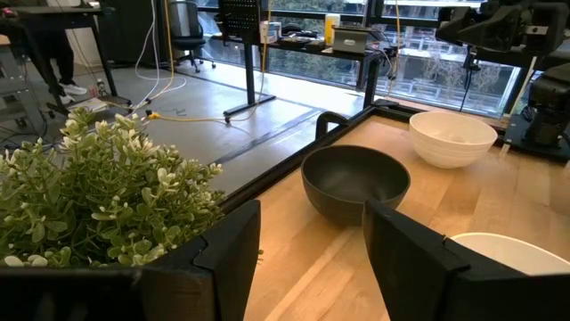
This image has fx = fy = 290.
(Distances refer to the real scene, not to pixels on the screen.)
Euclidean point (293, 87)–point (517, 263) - 3.78 m
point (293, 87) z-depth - 3.91 m
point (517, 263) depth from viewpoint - 0.30 m
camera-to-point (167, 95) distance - 3.56 m
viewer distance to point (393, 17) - 3.11 m
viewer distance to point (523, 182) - 0.53 m
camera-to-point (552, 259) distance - 0.29 m
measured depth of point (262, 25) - 2.23 m
